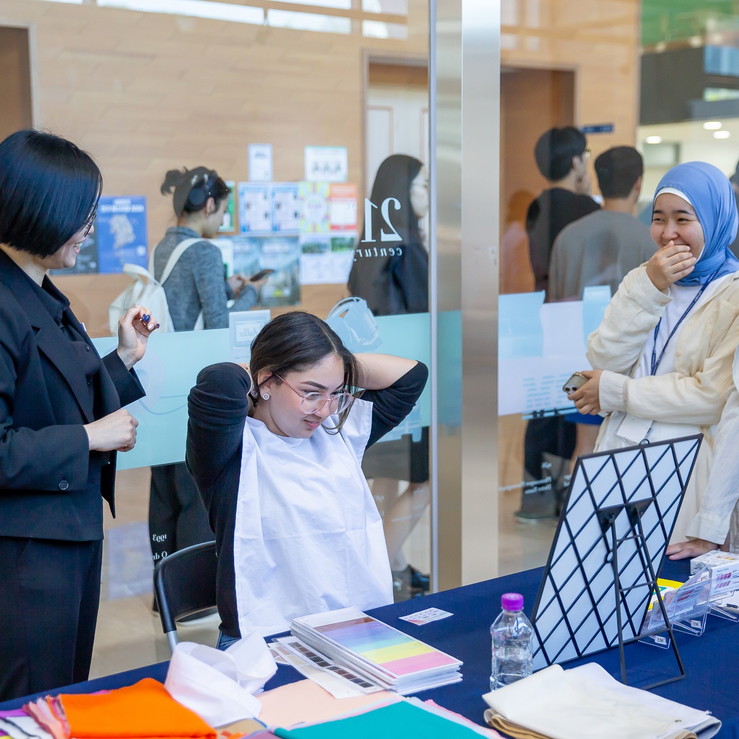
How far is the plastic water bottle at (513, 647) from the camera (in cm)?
150.8
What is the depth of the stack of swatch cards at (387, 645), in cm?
156.7
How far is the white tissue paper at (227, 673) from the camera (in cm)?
136.0
